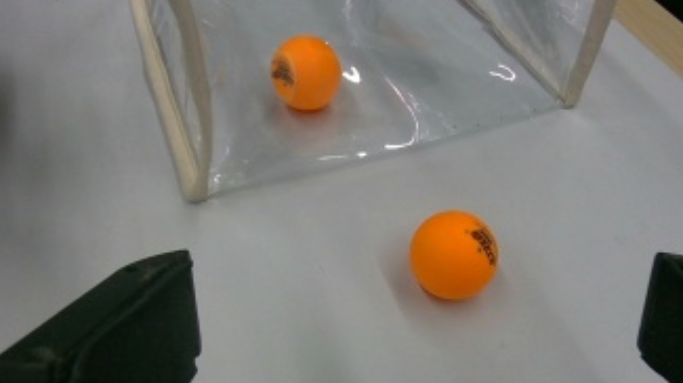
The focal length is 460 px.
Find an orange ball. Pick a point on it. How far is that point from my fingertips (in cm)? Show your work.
Where the fingertips would meet: at (415, 274), depth ≈ 11.2 cm
Orange ball: at (452, 243), depth ≈ 19.0 cm
Ahead = object depth - fingertip depth = 19.0 - 11.2 = 7.8 cm
Right of the fingertips ≈ 2.2 cm
Down from the fingertips ≈ -0.7 cm
Total distance = √(ahead² + right² + down²) = √(7.8² + 2.2² + (-0.7)²) = 8.1 cm
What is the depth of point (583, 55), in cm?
26.5
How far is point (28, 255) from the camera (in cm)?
20.7
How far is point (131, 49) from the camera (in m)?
0.289
